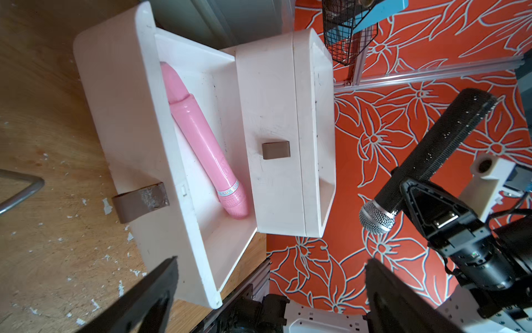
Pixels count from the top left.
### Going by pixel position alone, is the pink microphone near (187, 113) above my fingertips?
yes

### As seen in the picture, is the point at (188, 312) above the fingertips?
no

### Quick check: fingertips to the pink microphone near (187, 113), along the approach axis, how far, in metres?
0.159 m

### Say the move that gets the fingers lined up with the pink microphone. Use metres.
0.096 m to the left, then 0.035 m up

